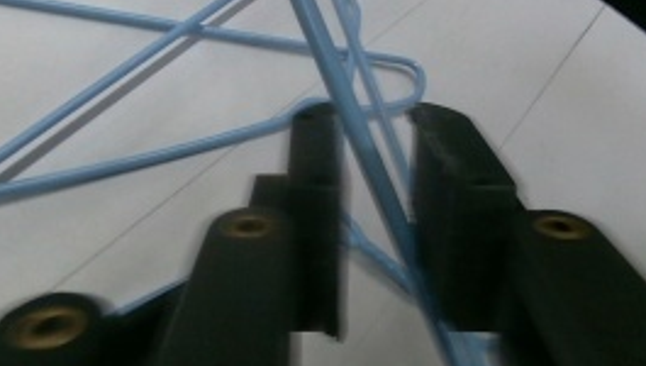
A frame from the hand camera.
- How far apart are pixel (396, 30) and pixel (288, 93) in real space, point to point? Roughly is fine. Answer in a sentence.
- A straight line from pixel (396, 30) to pixel (288, 93) would be 92mm long.
- How far apart are pixel (442, 164) and pixel (632, 179) in real space, point to point? Roughly is fine. Answer in a sentence.
- A straight line from pixel (442, 164) to pixel (632, 179) would be 273mm long.
- How far apart are pixel (615, 301) and pixel (42, 96) in real space, point to point? Roughly is fine. Answer in a sentence.
- A straight line from pixel (615, 301) to pixel (42, 96) would be 212mm long.
- Need the farther of pixel (396, 30) and pixel (171, 84) from the camera. Answer in a sentence.
- From the camera's viewpoint, the farther of pixel (396, 30) and pixel (171, 84) is pixel (396, 30).
